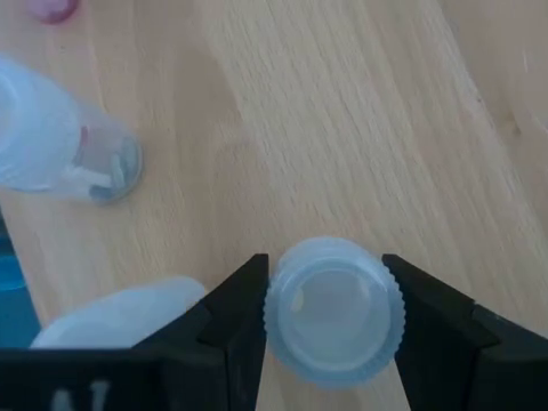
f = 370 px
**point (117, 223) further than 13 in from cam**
No

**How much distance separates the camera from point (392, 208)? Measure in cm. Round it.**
14

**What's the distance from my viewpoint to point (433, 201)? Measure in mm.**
143

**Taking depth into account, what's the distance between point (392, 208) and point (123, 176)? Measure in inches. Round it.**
4

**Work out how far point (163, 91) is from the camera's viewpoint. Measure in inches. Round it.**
6

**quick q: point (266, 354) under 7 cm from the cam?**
No

